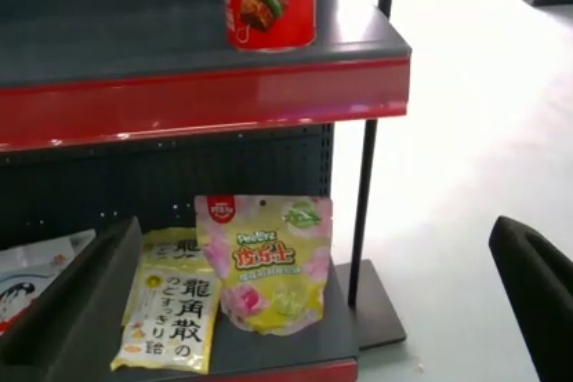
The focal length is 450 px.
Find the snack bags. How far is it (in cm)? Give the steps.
Pixel: (264, 262)
Endpoints: (213, 265), (329, 265)
Span in pixels = 329 - 213 = 116 px
Actual span ≈ 15.2 cm
Depth = focal length * actual span / span in pixels = 450 * 15.2 / 116 = 59.0 cm
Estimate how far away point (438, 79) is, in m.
2.09
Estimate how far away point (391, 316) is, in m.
1.26
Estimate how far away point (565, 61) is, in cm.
222.4
